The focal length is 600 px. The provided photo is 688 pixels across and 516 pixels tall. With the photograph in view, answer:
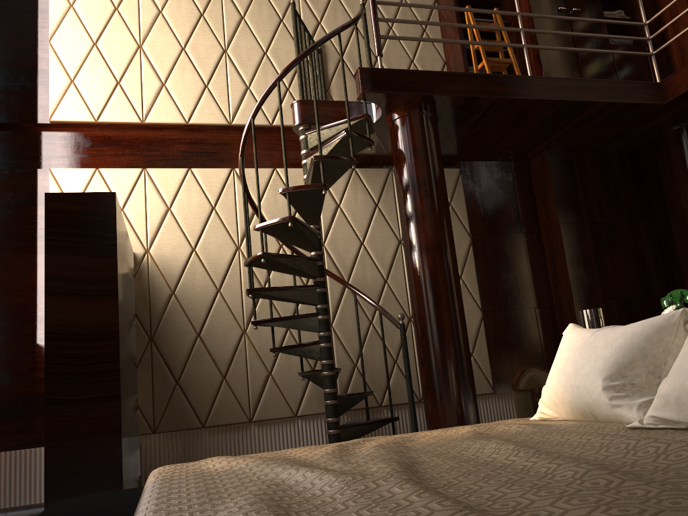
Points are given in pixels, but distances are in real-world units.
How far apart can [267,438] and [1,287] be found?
6.33 feet

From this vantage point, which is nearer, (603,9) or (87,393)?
(87,393)

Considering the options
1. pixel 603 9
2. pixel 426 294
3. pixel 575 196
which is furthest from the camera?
pixel 603 9

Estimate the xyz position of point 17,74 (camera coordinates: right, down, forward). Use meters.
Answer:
(-2.21, -1.25, 4.04)

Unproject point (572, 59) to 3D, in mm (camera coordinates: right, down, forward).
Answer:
(1826, -1585, 4757)

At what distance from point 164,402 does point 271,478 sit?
9.02 feet

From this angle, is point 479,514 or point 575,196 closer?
point 479,514

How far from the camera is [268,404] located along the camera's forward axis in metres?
3.95

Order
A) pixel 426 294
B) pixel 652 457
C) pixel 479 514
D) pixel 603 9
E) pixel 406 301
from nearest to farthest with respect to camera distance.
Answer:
pixel 479 514 → pixel 652 457 → pixel 426 294 → pixel 406 301 → pixel 603 9

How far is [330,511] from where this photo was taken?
2.89 feet

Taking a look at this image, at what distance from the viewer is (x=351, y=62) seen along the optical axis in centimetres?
472

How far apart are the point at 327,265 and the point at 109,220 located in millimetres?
1812

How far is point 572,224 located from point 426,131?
1.68m

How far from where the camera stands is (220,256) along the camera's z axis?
4.09m

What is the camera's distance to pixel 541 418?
186 centimetres

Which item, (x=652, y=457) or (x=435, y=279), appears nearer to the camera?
(x=652, y=457)

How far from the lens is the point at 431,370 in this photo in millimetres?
3384

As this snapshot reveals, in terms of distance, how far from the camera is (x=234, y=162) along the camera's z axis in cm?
438

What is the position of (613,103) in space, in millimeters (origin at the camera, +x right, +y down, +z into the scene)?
(1803, -1035, 3982)

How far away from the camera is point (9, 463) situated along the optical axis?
3506 mm

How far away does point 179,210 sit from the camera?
409 centimetres

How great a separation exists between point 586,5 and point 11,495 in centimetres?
546

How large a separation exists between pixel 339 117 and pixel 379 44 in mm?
526
